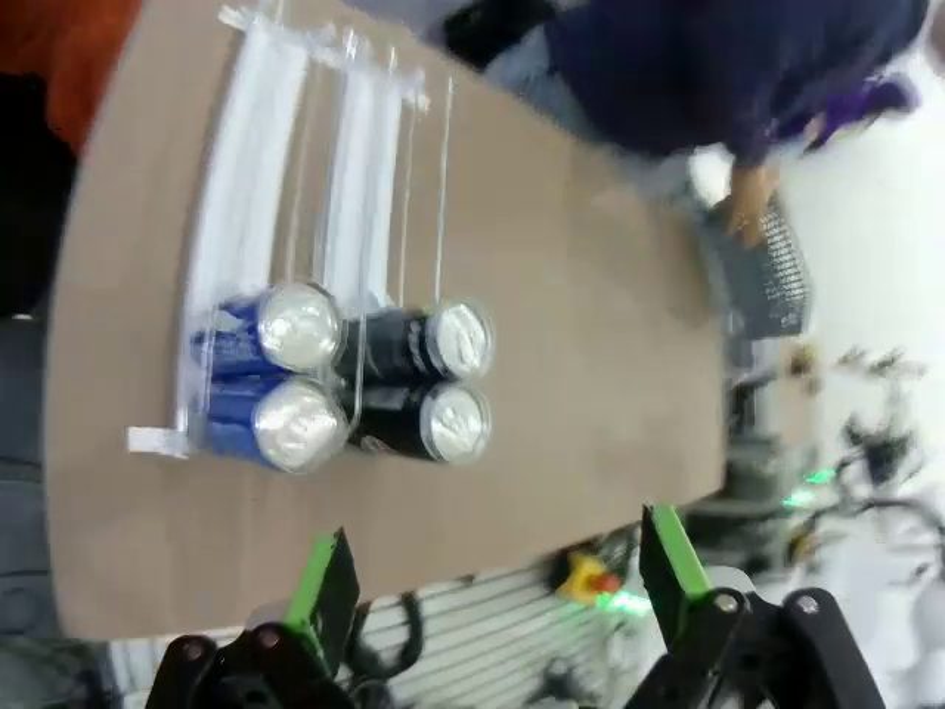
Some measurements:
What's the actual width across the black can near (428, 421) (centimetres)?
Just about 4.9 cm.

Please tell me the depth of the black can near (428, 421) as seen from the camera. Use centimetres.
Looks like 33.7 cm.

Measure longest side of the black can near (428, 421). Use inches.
I'd guess 3.7 in.

